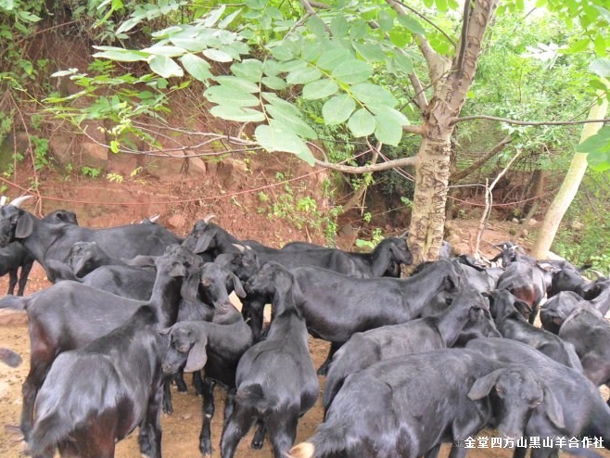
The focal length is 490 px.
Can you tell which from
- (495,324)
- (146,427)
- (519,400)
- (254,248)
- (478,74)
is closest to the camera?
(519,400)

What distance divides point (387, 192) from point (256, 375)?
1113 centimetres

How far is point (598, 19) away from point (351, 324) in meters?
3.24

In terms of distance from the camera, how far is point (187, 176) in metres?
9.09

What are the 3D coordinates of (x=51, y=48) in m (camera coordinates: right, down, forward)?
(-4.34, -3.09, 8.33)

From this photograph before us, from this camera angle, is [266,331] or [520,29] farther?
[520,29]

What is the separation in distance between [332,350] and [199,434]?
177 cm

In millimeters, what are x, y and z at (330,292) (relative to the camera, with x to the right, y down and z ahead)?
(260, 649, 4981)

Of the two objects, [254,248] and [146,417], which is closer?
[146,417]

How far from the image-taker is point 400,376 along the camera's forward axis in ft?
10.8

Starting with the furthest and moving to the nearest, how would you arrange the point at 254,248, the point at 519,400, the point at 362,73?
the point at 254,248
the point at 519,400
the point at 362,73

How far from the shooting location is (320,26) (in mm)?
2863

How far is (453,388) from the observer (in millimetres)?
3467

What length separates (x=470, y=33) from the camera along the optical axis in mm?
4640

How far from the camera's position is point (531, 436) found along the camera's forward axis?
3585 mm

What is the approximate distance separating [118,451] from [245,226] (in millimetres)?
5800

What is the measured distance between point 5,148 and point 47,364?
222 inches

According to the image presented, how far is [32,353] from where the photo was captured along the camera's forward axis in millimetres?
3732

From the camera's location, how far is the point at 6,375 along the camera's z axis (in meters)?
4.53

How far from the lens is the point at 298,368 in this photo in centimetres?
363

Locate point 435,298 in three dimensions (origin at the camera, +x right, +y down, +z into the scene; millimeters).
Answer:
(1386, 745, 5190)

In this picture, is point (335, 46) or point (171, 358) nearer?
point (335, 46)

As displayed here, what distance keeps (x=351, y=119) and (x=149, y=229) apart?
4.61 metres
